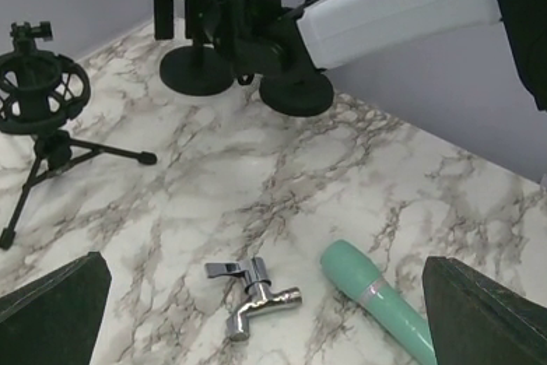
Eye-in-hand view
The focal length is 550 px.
Query: In the left-right direction, how far is the tripod stand at (28, 91) from the fingers?
Result: left by 8.1 inches
Query: Suppose you drive the end effector forward by 20 inches. Would you still come up short of the tripod stand at (28, 91)? (yes/no)
Result: no
